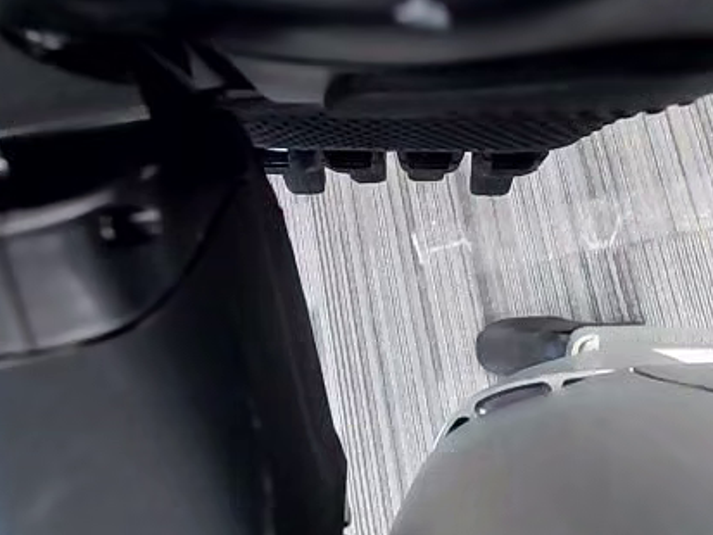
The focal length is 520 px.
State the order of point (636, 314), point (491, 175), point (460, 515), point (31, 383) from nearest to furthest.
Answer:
point (31, 383)
point (460, 515)
point (491, 175)
point (636, 314)

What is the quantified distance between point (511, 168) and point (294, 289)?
6.0 cm

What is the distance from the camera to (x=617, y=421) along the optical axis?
7.7cm

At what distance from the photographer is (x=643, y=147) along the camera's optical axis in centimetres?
60.7

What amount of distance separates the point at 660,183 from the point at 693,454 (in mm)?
629

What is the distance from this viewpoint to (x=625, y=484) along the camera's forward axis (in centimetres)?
6.1

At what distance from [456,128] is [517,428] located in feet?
0.23

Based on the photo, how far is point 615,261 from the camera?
23.67 inches

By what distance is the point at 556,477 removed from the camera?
0.217 ft

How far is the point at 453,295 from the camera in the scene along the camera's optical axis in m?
0.65

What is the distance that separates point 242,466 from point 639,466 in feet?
0.15

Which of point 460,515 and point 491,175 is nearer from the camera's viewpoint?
point 460,515

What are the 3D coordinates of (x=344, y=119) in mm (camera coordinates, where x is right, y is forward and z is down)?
(-2, 63, -18)

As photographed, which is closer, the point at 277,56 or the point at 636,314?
the point at 277,56

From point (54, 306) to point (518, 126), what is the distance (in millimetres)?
63

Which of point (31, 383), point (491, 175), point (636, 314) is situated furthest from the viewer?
point (636, 314)

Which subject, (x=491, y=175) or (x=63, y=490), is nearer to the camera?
(x=63, y=490)

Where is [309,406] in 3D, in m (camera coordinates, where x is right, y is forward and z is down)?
(-0.006, 0.065, 0.017)

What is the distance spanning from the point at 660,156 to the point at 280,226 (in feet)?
2.16

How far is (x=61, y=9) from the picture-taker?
0.147ft

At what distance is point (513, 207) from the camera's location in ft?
2.09

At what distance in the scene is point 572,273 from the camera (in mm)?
612

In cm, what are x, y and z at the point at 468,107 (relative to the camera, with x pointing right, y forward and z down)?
(1.3, 6.0, -1.8)
